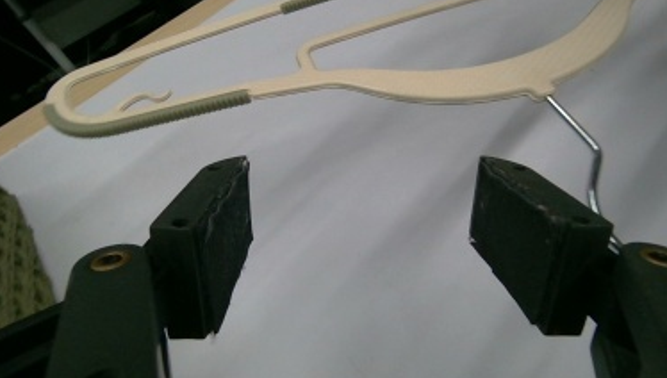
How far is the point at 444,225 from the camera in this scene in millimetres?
220

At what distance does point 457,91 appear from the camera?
14.8 cm

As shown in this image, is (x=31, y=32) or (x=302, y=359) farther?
(x=31, y=32)

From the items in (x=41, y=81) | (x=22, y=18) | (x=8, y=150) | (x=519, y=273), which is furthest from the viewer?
(x=41, y=81)

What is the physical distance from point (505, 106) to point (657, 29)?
137 mm

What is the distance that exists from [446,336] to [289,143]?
17.1 cm

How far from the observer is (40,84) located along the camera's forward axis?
5.417ft

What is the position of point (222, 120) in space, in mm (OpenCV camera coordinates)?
(-93, -57, 323)

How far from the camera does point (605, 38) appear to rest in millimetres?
155

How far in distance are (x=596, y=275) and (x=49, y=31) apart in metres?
1.787

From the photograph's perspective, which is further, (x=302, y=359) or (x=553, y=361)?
(x=302, y=359)

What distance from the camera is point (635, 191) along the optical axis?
0.208m

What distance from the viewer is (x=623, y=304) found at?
0.064 metres

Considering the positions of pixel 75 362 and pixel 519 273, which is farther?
pixel 519 273

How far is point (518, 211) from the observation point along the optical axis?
0.281ft

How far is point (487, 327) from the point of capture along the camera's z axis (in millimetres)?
183

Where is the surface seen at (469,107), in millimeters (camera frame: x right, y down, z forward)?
(97, -57, 272)

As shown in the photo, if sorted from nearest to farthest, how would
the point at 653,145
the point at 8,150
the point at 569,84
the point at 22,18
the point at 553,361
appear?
1. the point at 553,361
2. the point at 653,145
3. the point at 569,84
4. the point at 8,150
5. the point at 22,18

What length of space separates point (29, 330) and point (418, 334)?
0.161 metres

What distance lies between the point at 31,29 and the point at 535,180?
5.802 feet

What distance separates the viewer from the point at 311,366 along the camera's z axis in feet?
0.621

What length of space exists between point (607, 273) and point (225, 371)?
0.592ft

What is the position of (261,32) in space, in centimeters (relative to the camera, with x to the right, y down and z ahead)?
(-7.4, -16.0, 39.6)
